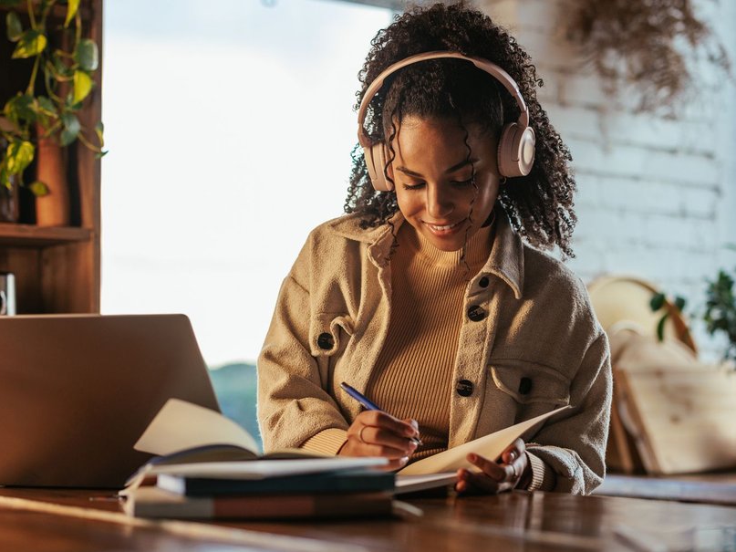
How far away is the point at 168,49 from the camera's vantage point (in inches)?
108

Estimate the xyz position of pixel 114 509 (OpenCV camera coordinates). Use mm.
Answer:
(-246, 227, 1159)

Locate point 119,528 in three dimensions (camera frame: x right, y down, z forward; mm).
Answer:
(-212, 215, 1018)

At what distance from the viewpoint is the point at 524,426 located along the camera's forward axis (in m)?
1.27

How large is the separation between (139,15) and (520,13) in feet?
3.02

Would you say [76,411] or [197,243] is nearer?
[76,411]

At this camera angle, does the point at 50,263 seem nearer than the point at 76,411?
No

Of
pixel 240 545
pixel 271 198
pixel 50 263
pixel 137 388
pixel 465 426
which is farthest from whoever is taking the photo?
pixel 271 198

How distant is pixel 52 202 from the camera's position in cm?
229

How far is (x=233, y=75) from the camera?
282 cm

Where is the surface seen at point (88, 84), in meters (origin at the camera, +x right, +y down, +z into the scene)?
(-0.52, -0.36, 2.23)

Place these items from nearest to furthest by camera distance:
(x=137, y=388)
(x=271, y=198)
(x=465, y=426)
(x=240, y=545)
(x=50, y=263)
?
(x=240, y=545) < (x=137, y=388) < (x=465, y=426) < (x=50, y=263) < (x=271, y=198)

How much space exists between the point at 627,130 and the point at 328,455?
2.05m

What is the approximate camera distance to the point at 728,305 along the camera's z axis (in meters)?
3.01

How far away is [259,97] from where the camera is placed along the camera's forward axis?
2858 millimetres

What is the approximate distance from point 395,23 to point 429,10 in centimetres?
7

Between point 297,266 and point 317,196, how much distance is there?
46.0 inches

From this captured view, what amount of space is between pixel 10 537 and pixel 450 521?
1.26 ft

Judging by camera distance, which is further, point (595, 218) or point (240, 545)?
point (595, 218)

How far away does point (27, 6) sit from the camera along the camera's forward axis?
2.23m

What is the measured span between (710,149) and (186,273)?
1.55 meters

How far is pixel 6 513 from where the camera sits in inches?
45.1

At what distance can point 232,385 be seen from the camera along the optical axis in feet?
9.23
